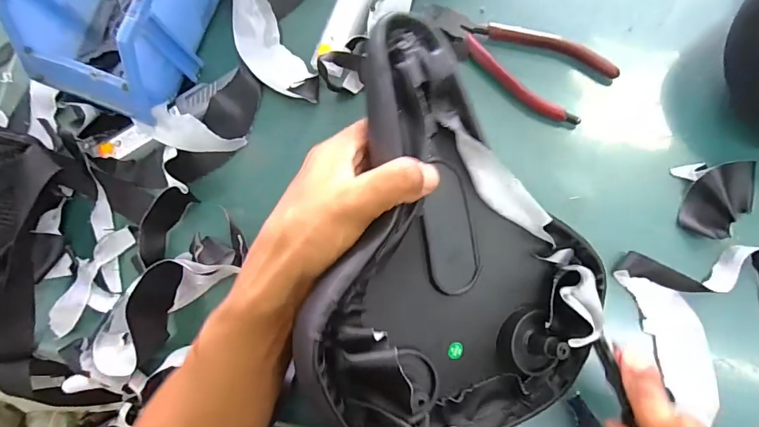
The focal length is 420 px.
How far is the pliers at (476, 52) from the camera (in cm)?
32.9
